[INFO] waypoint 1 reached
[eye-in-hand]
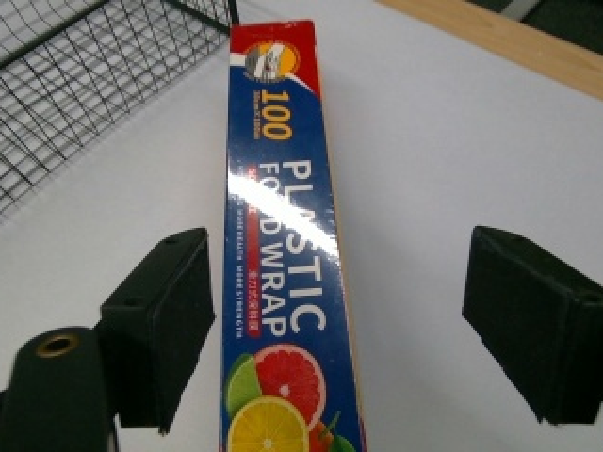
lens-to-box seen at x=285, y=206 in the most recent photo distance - 19.1 centimetres
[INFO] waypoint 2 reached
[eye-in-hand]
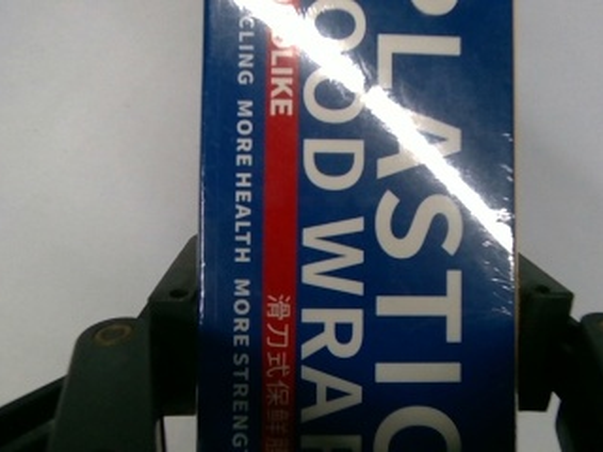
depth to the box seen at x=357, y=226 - 5.7 centimetres
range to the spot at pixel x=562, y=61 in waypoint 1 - 32.9 centimetres
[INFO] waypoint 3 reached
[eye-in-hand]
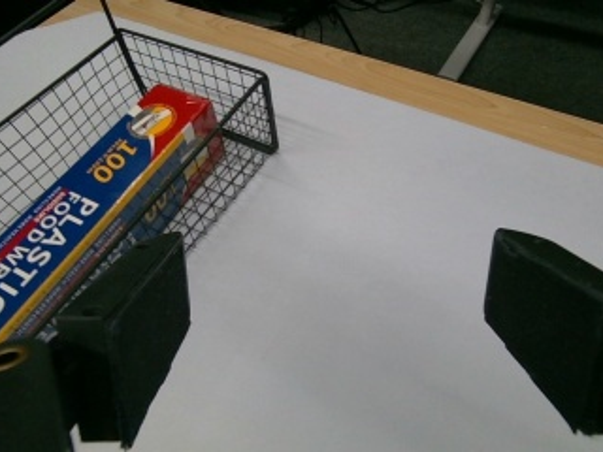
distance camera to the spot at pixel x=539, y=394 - 23.8 centimetres
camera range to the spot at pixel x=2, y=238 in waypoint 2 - 13.7 centimetres
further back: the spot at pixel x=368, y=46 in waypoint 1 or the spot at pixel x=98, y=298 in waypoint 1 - the spot at pixel x=368, y=46 in waypoint 1
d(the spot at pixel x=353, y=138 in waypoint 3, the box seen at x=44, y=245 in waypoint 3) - 24.1 centimetres
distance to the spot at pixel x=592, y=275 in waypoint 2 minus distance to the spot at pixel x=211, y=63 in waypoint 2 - 8.9 centimetres
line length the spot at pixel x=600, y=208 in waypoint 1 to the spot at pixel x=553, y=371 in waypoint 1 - 22.7 centimetres
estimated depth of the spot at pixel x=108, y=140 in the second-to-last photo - 13.8 centimetres
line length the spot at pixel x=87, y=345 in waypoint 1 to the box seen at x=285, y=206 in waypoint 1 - 13.3 centimetres
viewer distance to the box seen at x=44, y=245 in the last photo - 24.1 centimetres
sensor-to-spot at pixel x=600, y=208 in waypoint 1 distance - 24.8 centimetres
